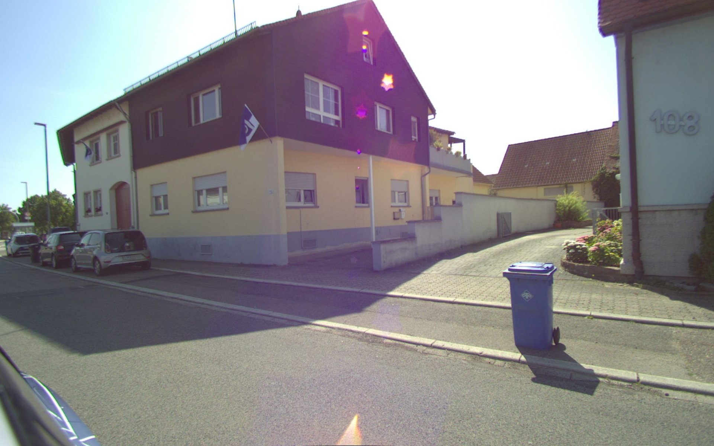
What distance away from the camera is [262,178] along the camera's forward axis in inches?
490

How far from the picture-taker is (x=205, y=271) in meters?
12.2

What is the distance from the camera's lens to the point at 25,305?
26.0ft

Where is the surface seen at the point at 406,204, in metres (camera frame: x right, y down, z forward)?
(2.93, -0.89, 19.63)

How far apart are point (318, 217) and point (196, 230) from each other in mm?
4850

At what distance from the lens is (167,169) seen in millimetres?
15860

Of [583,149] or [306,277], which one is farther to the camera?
[583,149]

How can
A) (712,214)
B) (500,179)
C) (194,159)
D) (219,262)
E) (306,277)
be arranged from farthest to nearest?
(500,179)
(194,159)
(219,262)
(306,277)
(712,214)

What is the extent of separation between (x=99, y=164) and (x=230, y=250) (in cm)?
1198

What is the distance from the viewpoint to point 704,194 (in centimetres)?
627

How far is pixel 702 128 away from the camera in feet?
20.4

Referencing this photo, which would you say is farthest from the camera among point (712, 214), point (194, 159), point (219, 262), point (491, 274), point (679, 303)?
point (194, 159)

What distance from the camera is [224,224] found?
13.7 meters

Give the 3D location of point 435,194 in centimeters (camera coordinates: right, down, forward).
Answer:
(577, -181, 2556)

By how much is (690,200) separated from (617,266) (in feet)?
5.61

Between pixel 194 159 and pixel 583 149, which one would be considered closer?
pixel 194 159

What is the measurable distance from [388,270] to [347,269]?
1.32 meters

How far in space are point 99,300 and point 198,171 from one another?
7.28 metres

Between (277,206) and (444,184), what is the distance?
16904 mm

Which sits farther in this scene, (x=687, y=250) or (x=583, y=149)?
(x=583, y=149)

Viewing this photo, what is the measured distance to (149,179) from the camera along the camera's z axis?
16.8 metres

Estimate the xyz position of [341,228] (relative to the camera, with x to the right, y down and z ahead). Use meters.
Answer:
(-0.43, 0.28, 16.14)

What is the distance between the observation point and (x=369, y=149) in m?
16.1
